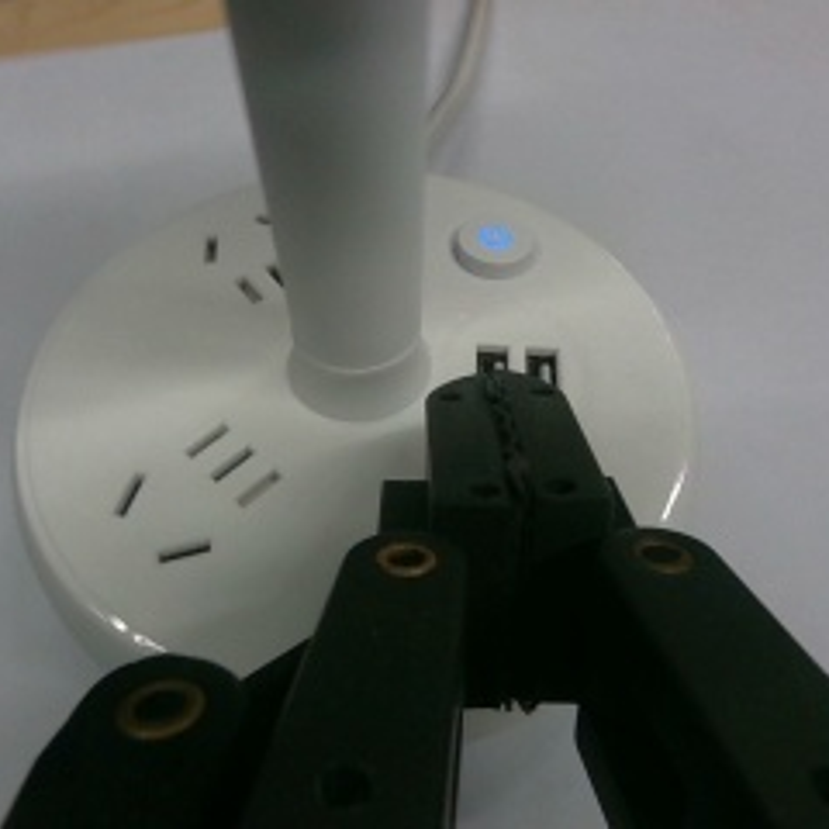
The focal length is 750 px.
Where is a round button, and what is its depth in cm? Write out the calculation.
Location: (492, 243)
Edge pixels: (454, 250), (533, 250)
Apparent size = 533 − 454 = 79 px
Actual size ≈ 1.6 cm
Depth = focal length × actual size / apparent size = 750 × 1.6 / 79 = 15.2 cm
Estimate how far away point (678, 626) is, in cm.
6.3
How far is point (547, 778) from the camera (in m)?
0.120
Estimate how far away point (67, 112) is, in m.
0.232
